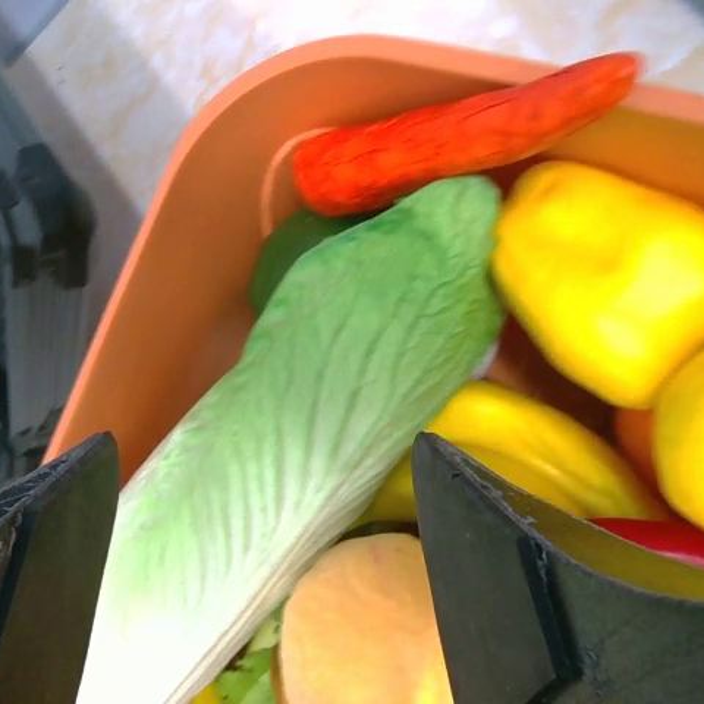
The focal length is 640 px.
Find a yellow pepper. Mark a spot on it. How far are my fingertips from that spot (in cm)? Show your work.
Where the fingertips would meet: pixel (264, 444), depth ≈ 14.9 cm
Yellow pepper: pixel (629, 277), depth ≈ 20.5 cm
Ahead = object depth - fingertip depth = 20.5 - 14.9 = 5.6 cm
Right of the fingertips ≈ 11.7 cm
Down from the fingertips ≈ -4.6 cm
Straight-line distance = √(ahead² + right² + down²) = √(5.6² + 11.7² + (-4.6)²) = 13.8 cm
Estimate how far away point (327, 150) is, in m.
0.245
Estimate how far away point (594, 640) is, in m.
0.066
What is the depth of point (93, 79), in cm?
50.4
